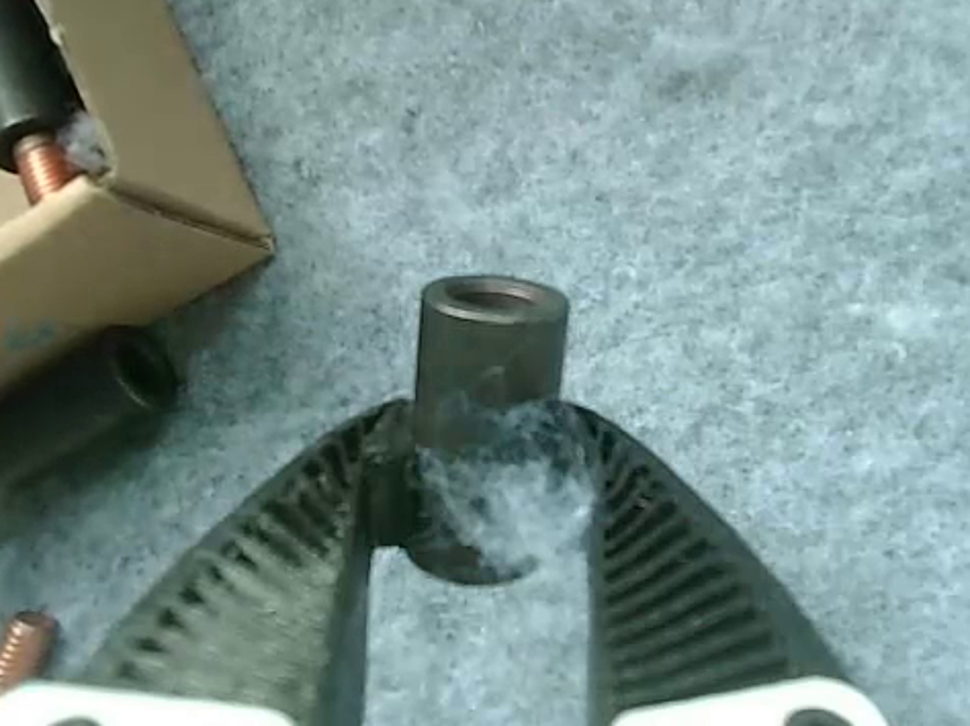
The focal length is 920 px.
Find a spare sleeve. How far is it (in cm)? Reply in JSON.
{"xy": [74, 401], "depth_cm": 16.9}
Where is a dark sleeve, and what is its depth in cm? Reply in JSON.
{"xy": [490, 354], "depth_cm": 10.7}
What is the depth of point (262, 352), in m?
0.178
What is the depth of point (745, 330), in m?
0.157
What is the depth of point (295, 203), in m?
0.182
